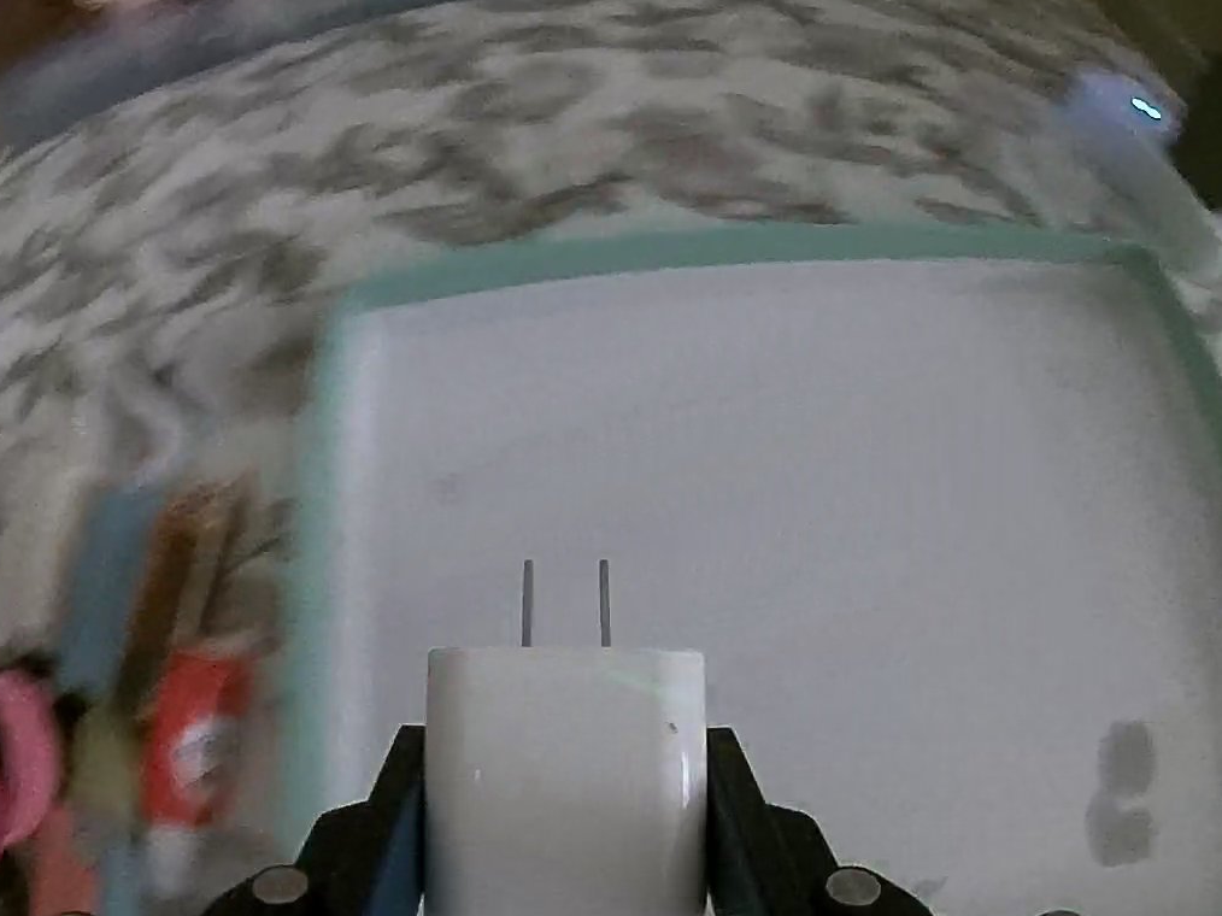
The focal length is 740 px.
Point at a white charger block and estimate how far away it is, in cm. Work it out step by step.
Position in the image: (559, 758)
Opposite edges: (426, 790), (705, 792)
Size in the image = √((705 - 426)² + (792 - 790)²) = 279 px
Real size ≈ 3.8 cm
Depth = focal length · real size / size in the image = 740 · 3.8 / 279 = 10.1 cm
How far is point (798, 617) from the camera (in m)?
0.190
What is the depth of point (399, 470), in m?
0.222
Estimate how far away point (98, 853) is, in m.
0.174
